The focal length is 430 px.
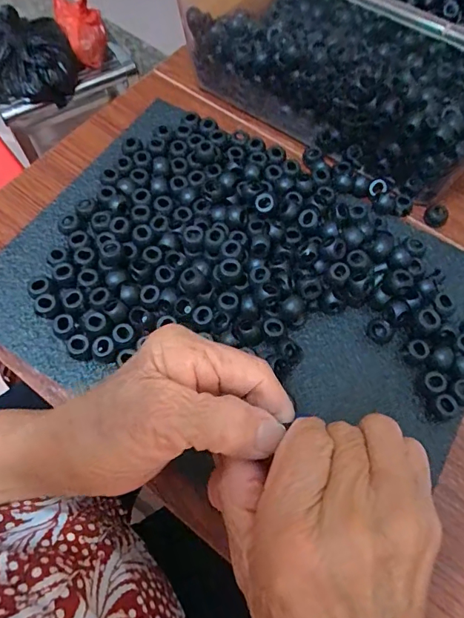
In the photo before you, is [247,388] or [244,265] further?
[244,265]

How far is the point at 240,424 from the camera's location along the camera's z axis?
0.168 meters

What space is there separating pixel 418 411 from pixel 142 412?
194 millimetres

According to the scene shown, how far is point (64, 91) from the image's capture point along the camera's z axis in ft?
2.799

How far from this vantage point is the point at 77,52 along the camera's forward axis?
86.8cm

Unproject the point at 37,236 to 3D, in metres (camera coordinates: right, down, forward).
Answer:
(-0.149, -0.055, 0.326)

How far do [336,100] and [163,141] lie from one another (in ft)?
0.461

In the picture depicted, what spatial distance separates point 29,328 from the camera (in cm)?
29.6

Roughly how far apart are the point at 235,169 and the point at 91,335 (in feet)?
0.557

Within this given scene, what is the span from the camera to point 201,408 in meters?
0.170

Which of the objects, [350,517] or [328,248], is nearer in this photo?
[350,517]

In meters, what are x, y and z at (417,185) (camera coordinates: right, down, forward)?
(0.152, -0.101, 0.348)

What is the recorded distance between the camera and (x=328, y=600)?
0.138m

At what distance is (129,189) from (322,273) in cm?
16.2

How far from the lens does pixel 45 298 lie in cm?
29.2

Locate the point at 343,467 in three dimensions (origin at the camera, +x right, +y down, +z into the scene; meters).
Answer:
(0.043, 0.061, 0.163)

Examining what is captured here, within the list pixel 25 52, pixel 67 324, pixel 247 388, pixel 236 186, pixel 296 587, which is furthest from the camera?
pixel 25 52

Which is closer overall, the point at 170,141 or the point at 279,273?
the point at 279,273

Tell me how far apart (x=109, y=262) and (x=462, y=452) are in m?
0.270

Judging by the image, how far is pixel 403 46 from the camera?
405 mm

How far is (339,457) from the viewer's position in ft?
0.547

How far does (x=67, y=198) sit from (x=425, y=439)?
0.315 m

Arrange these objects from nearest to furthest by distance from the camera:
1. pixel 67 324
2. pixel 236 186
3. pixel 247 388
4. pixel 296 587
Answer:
1. pixel 296 587
2. pixel 247 388
3. pixel 67 324
4. pixel 236 186
